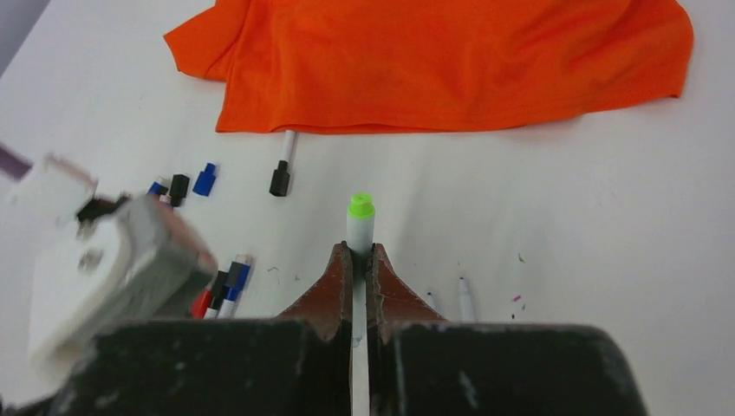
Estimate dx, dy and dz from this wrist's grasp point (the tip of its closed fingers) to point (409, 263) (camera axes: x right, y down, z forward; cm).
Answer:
(3.6, 2.5, 14.5)

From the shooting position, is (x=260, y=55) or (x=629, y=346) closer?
(x=629, y=346)

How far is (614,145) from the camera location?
0.909ft

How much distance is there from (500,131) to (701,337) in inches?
7.41

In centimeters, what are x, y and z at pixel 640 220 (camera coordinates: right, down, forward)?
(18.9, 0.8, 25.6)

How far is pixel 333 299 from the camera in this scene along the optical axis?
3.53 inches

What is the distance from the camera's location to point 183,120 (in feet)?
1.407

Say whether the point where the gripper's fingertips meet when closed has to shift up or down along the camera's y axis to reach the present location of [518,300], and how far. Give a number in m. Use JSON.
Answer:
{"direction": "down", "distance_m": 0.047}

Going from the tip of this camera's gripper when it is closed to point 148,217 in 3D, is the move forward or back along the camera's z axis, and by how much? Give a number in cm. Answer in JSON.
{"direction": "back", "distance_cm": 3.5}

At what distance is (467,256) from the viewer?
282 millimetres

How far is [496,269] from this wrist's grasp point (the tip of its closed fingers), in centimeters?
16.0

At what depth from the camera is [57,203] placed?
12.5 centimetres

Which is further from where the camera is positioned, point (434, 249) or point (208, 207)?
point (208, 207)

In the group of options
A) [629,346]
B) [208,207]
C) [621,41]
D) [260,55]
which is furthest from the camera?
[260,55]

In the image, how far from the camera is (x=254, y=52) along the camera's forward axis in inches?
16.19

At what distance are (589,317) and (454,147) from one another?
0.524ft

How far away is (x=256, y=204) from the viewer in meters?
0.358

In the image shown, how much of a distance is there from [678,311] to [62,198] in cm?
32.4

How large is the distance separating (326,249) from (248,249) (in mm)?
78

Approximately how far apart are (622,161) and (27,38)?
0.844 meters

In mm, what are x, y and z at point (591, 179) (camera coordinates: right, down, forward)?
(167, -22, 274)

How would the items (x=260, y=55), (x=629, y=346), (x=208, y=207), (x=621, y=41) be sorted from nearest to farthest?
(x=629, y=346) → (x=621, y=41) → (x=208, y=207) → (x=260, y=55)

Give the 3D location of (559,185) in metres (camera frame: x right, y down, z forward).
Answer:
(0.145, -0.018, 0.279)

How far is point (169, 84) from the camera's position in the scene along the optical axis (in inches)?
18.00

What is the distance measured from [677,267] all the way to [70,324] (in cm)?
31.4

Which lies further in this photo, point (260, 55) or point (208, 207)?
point (260, 55)

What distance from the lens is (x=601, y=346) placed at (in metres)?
0.033
